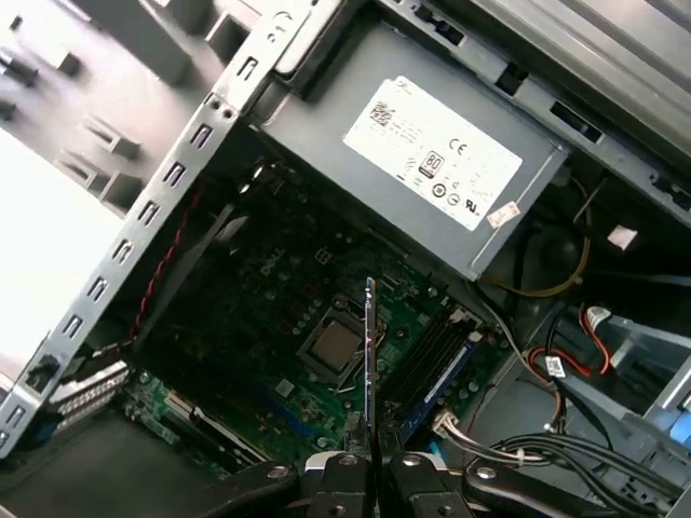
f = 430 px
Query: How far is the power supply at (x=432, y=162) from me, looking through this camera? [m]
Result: 0.208m
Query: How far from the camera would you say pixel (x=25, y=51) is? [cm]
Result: 36.3cm
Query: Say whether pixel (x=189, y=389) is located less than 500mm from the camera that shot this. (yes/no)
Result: Yes
